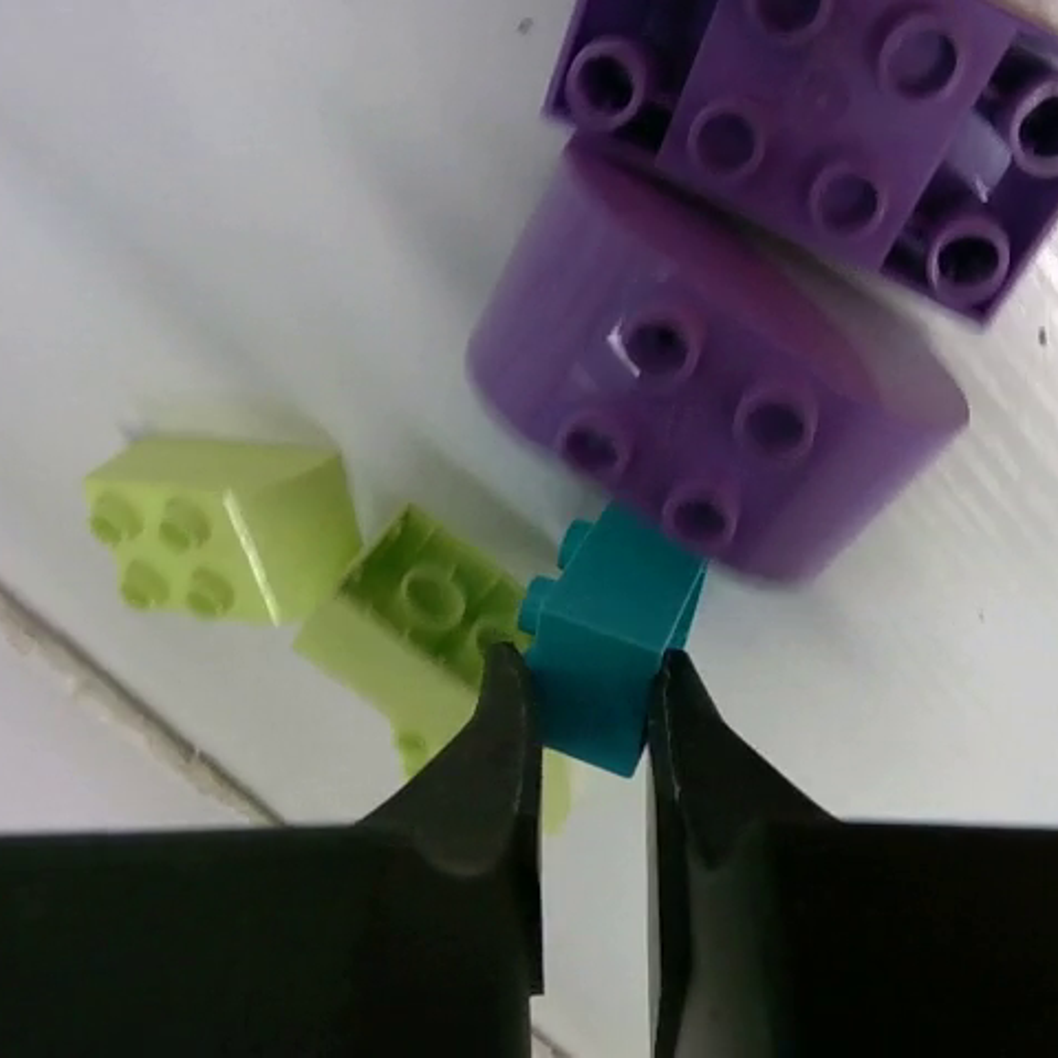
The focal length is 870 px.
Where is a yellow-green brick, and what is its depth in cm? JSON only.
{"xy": [221, 530], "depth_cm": 16.4}
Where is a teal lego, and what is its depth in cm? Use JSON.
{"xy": [605, 622], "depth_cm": 12.3}
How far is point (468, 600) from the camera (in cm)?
16.6
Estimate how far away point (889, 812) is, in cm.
18.5
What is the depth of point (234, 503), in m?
0.161
